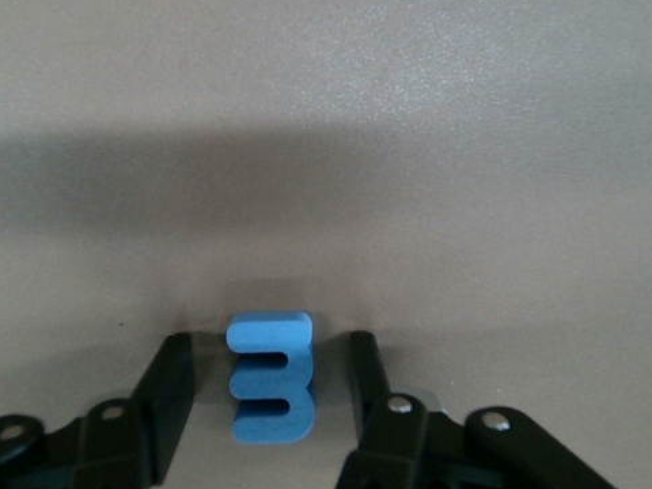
[request] I'm about to grab the blue foam digit at [272, 376]. How wide is it, in millimeters? Leave out the unit.
[reply] 22
[request] What's the end-to-end length of the blue foam digit at [272, 376], in millimeters? Leave out the unit.
[reply] 37
